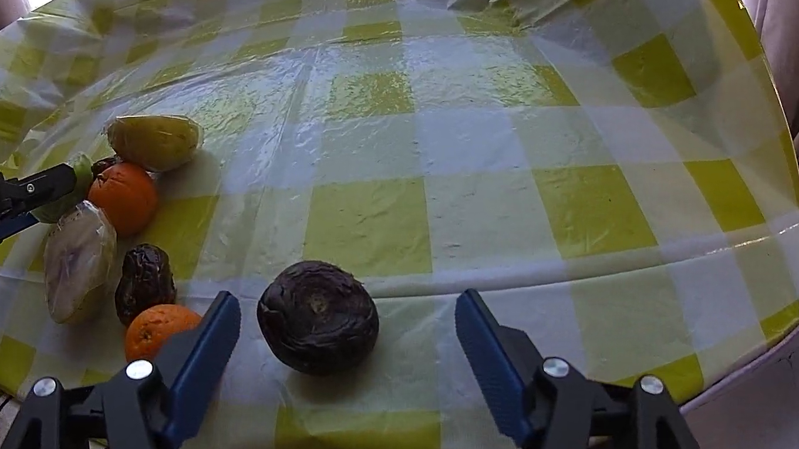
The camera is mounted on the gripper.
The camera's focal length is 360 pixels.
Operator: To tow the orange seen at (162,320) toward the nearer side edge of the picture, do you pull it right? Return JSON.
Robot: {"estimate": "no"}
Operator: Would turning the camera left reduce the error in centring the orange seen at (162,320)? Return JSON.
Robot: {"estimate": "yes"}
